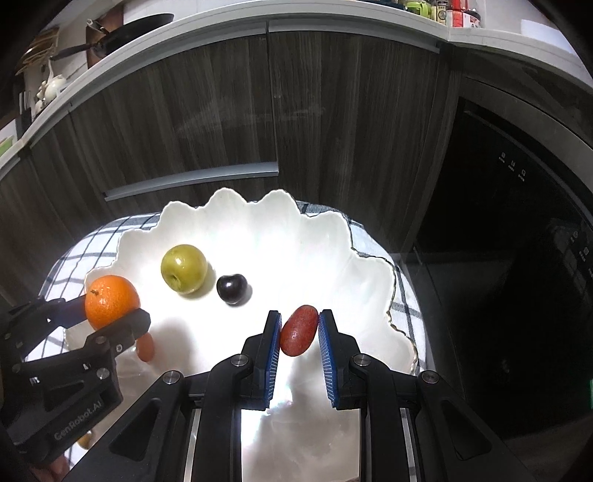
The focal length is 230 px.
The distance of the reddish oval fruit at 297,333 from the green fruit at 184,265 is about 14 centimeters.
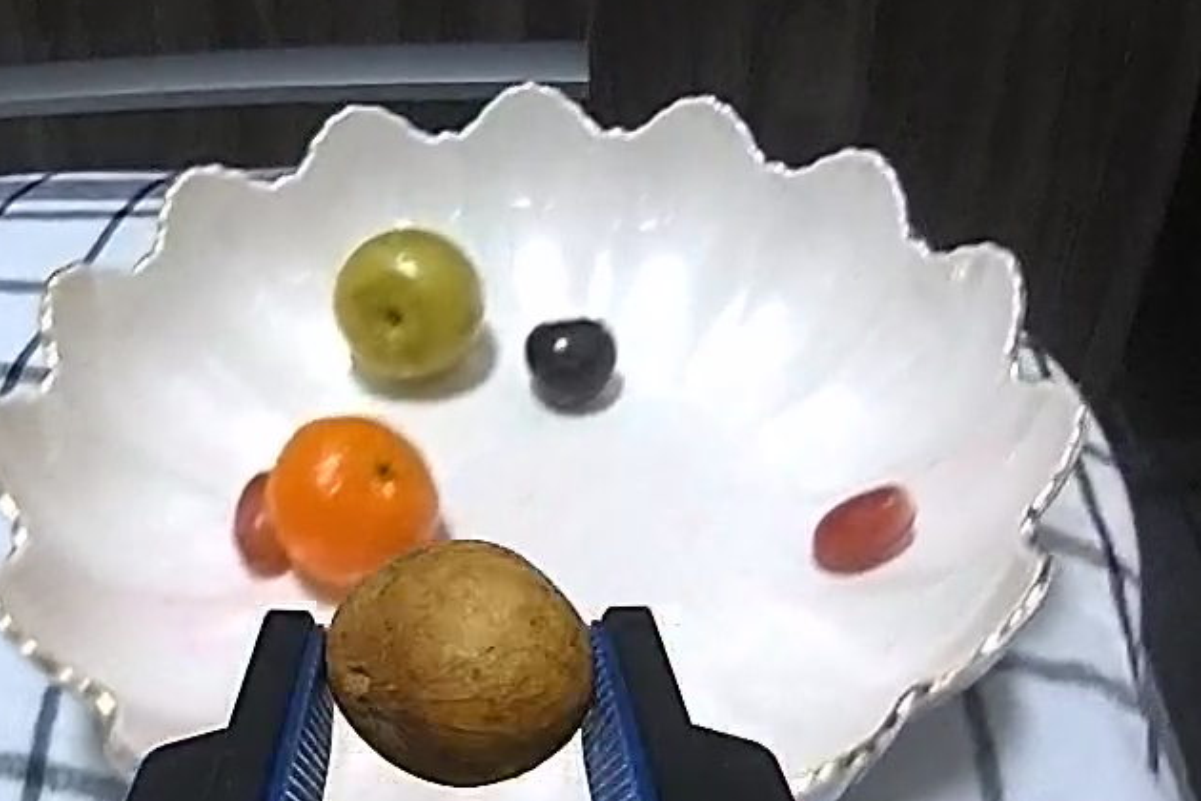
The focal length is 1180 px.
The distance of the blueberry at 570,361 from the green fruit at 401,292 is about 6 centimeters.
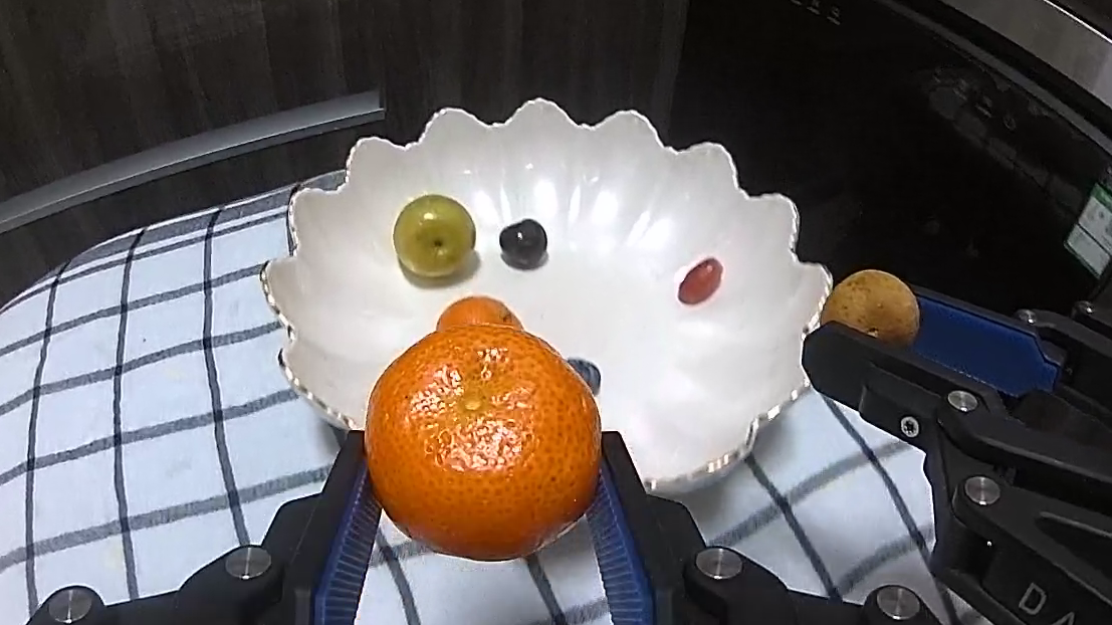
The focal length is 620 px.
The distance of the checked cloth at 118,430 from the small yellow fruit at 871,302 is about 35 centimeters.
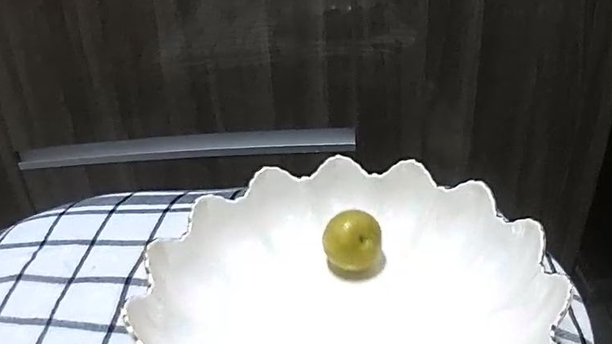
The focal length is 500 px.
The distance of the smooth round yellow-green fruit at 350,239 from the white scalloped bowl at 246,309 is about 10 centimeters.
